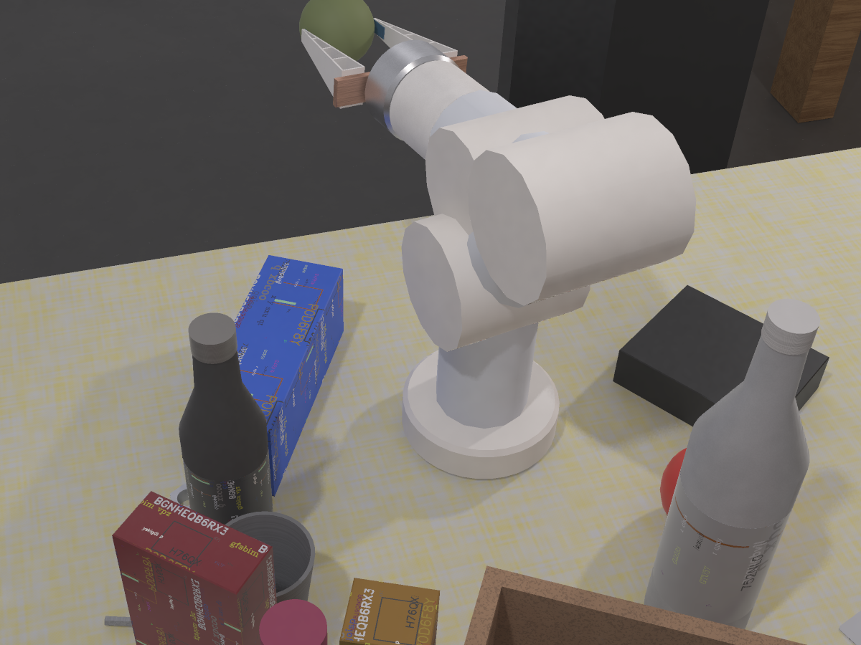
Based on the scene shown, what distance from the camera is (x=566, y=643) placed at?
738 millimetres

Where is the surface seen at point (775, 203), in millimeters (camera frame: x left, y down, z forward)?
(-365, -125, 1287)

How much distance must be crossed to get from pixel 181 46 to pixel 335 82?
2011 millimetres

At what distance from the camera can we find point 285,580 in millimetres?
882

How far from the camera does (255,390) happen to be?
37.45 inches

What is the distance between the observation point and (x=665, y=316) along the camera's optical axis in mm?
1090

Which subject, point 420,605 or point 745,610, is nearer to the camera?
point 420,605

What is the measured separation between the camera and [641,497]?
3.245 ft

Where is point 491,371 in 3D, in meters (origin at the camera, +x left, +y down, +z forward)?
(-0.048, 0.038, 0.944)

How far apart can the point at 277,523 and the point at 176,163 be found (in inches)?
70.50

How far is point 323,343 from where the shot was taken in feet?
3.427

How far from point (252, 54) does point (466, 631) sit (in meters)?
2.185

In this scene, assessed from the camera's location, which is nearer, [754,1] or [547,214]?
[547,214]

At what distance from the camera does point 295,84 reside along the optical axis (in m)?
2.765

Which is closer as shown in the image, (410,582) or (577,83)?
(410,582)

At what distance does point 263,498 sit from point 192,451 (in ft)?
0.248

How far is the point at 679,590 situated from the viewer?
848mm
